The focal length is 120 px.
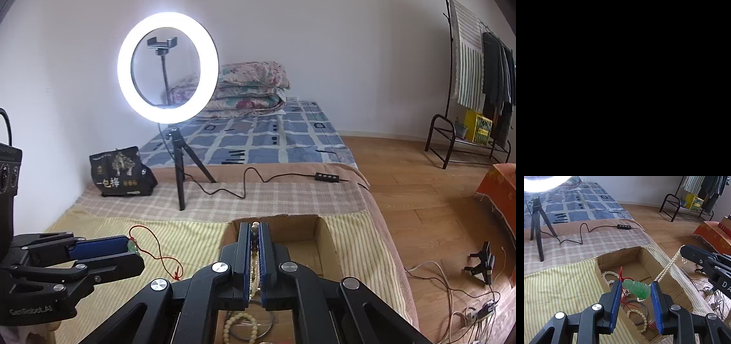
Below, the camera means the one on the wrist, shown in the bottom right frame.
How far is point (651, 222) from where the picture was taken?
1506mm

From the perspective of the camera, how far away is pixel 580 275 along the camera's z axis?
341 mm

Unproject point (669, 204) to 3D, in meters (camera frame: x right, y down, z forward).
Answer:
(0.772, -1.031, 2.057)

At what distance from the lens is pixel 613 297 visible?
0.09 m

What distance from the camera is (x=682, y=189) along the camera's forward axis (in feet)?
5.89

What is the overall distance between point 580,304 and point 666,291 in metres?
0.25

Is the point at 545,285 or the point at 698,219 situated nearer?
the point at 545,285

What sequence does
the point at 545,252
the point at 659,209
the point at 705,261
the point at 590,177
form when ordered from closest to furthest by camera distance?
the point at 705,261, the point at 545,252, the point at 590,177, the point at 659,209

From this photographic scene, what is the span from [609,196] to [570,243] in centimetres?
75.1

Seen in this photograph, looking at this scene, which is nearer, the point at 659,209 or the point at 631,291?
the point at 631,291

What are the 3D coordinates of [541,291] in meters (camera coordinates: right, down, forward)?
(-0.231, 0.088, 0.264)

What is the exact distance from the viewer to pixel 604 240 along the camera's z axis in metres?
0.48

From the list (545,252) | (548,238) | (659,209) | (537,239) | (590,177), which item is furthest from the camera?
(659,209)

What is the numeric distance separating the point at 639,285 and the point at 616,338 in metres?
0.19

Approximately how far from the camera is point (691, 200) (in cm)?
172.5

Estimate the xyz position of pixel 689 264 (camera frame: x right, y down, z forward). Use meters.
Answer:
(0.585, 0.051, 1.075)

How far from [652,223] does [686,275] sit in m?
0.84

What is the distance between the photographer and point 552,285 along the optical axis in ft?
0.95

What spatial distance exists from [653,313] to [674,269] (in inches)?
8.53

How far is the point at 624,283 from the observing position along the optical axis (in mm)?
133

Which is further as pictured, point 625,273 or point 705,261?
point 625,273

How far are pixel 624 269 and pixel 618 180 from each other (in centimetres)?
152.8

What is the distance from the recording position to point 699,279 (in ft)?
3.13
